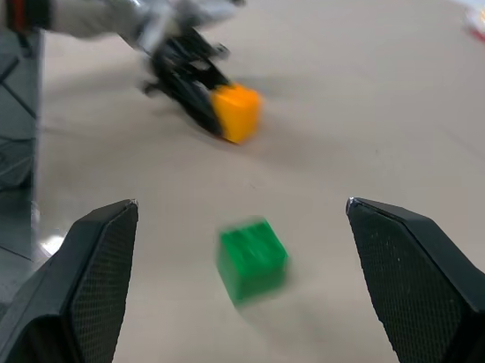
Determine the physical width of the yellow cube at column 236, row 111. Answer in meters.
about 0.040 meters
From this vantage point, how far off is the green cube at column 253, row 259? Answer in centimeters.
about 18.8 centimeters
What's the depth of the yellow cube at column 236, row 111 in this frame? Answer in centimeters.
about 30.5 centimeters
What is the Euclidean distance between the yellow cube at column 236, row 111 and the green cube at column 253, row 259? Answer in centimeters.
about 15.4 centimeters
